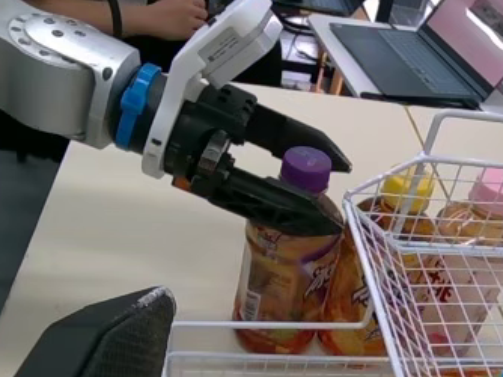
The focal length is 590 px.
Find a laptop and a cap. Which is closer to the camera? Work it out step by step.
Laptop: at (448, 62), depth ≈ 115.8 cm
Cap: at (307, 168), depth ≈ 33.1 cm
Depths: 33.1 < 115.8
Closer: cap
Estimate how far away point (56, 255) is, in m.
0.444
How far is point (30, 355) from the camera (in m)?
0.071
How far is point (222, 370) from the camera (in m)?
0.393
